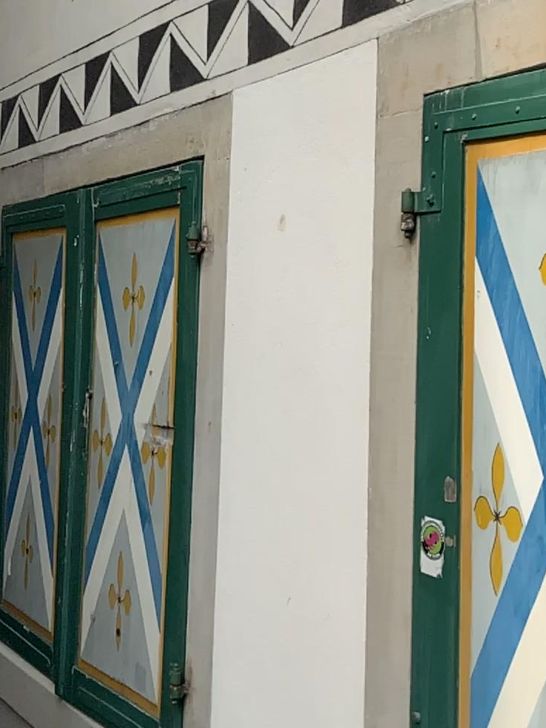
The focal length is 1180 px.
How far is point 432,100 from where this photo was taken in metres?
2.17

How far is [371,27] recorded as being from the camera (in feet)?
7.63

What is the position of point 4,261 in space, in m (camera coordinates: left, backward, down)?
(0.97, -4.24, -0.37)

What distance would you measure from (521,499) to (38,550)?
2164 millimetres

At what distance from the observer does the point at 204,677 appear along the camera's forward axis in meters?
2.87

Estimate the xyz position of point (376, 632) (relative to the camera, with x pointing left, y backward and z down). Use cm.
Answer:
(-19, -226, 49)

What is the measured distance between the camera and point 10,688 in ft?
13.0

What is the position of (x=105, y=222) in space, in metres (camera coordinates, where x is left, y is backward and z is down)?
(0.49, -3.42, -0.41)

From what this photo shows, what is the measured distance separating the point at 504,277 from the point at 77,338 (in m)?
1.83

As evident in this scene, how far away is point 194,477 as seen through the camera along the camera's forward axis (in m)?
2.98

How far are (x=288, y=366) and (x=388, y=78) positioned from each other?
0.68m

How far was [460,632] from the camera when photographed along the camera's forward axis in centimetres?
211

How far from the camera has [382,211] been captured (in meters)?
2.26

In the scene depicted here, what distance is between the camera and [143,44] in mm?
3200

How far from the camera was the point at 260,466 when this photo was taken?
2689 mm
